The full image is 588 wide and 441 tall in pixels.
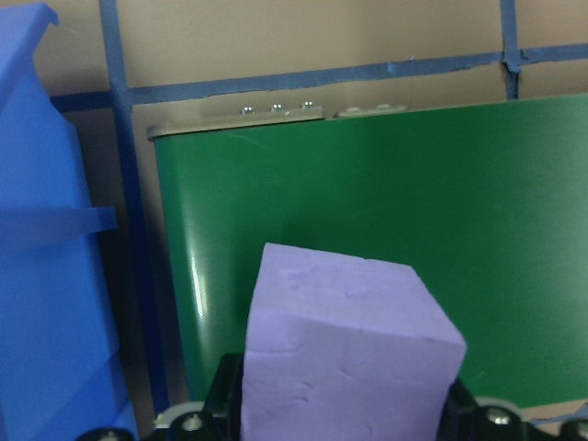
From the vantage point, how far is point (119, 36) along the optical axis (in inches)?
9.89

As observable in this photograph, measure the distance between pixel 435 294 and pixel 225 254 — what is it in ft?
0.327

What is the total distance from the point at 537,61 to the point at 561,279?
0.477 feet

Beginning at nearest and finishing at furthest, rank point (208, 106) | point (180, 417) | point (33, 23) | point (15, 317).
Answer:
point (180, 417), point (15, 317), point (33, 23), point (208, 106)

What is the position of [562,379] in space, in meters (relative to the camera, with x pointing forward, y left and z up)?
(0.205, -0.128, -0.077)

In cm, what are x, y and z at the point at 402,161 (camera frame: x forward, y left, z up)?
(19.6, -4.8, 2.7)

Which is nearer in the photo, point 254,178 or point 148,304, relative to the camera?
point 254,178

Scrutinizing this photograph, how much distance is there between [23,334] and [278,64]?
0.631 ft

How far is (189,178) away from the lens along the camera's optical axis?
191 mm

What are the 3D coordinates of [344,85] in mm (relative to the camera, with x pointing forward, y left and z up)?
(261, -29, 83)

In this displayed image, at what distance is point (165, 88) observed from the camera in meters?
0.255

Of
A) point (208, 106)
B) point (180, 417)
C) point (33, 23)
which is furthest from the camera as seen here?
point (208, 106)

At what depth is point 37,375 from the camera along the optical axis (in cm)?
16.0

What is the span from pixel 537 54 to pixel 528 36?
13 mm

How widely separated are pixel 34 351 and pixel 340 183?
141 mm

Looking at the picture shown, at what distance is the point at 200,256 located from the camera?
7.63 inches

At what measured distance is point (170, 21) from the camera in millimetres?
252

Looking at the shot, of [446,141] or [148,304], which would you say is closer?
[446,141]

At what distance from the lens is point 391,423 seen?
132 millimetres

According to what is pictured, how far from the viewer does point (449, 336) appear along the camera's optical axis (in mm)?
126

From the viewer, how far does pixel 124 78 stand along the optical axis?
0.830ft

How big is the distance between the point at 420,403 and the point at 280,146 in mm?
118
